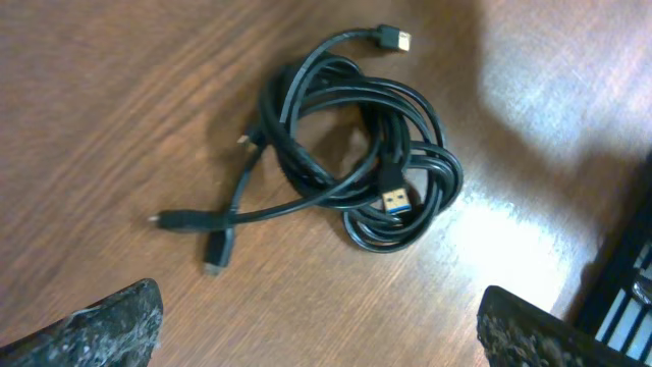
* **side offset the plug at (394,39):** Right: 4.9 centimetres.
* **fingertip plane to the plug at (394,39):** 18.5 centimetres.
* **up/down move to align with the plug at (394,39) (tool frame):** Up: 6.1 centimetres.
